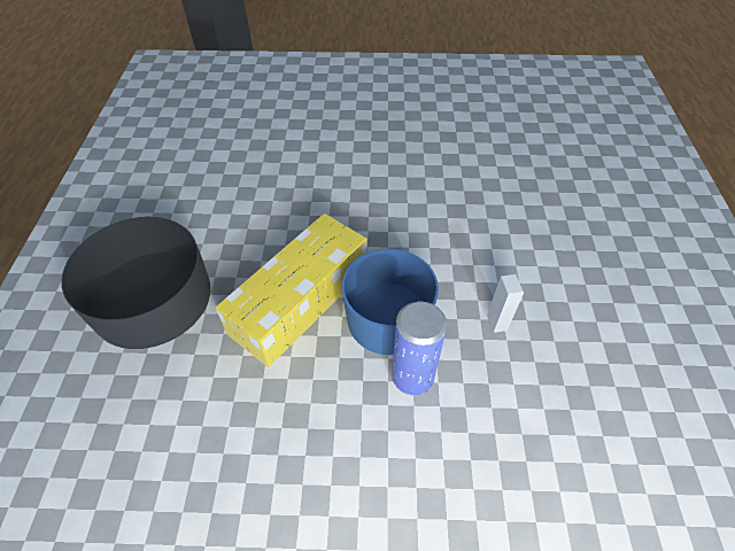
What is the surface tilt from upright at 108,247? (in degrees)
2
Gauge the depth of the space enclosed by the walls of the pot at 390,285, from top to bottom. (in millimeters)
69
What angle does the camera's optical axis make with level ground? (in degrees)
53
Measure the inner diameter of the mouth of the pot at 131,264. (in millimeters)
165
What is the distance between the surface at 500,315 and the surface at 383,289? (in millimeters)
163
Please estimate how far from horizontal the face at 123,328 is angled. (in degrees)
89
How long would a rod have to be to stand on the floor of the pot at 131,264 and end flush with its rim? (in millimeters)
73
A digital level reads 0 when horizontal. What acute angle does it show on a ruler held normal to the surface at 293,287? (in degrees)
90
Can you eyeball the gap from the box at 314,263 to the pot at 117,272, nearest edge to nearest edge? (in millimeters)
48
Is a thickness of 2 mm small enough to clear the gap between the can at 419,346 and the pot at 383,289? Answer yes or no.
Yes
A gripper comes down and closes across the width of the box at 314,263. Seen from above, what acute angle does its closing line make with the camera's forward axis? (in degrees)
52
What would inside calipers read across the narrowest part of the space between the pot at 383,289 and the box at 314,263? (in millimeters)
15
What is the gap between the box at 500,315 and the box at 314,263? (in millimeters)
182
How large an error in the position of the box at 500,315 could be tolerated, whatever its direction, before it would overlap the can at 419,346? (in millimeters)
101
